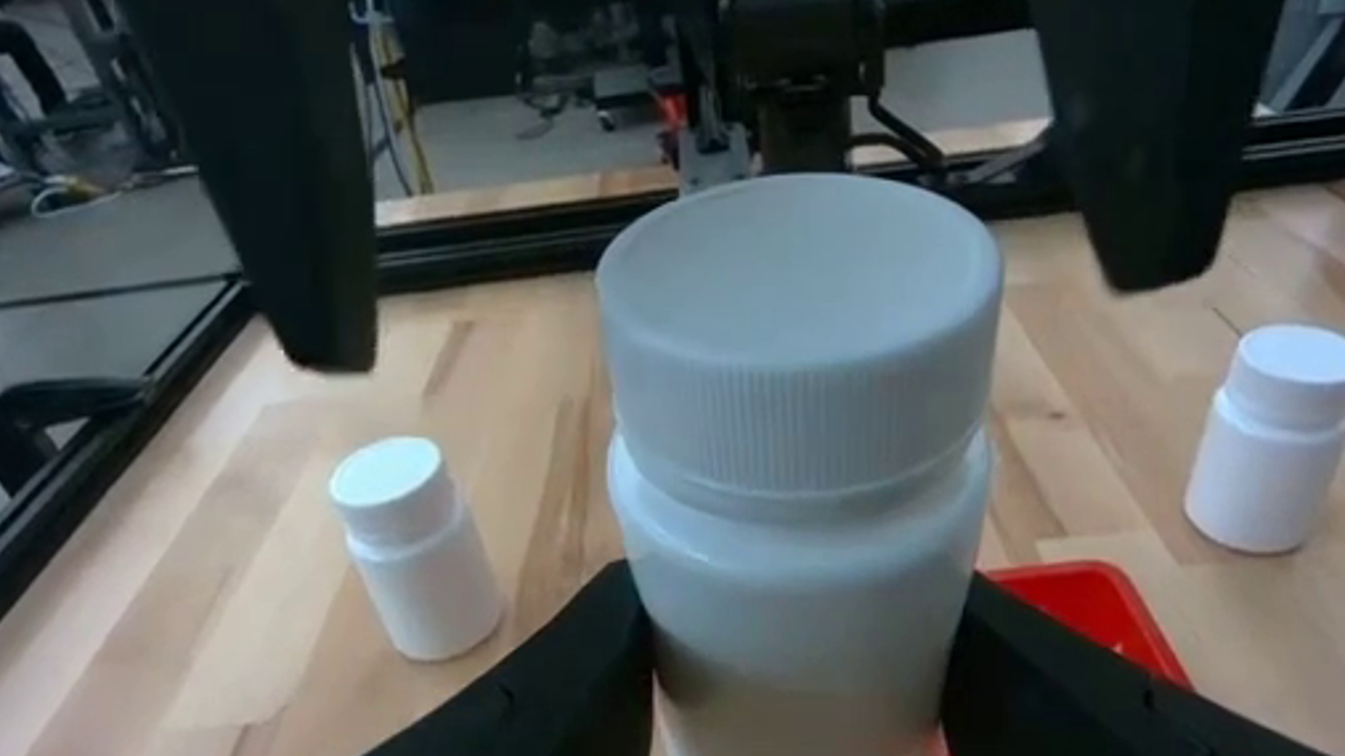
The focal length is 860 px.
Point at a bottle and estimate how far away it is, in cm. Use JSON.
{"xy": [799, 290], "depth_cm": 6.9}
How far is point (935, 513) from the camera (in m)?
0.074
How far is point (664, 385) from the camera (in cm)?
6.6
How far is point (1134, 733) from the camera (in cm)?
6.5
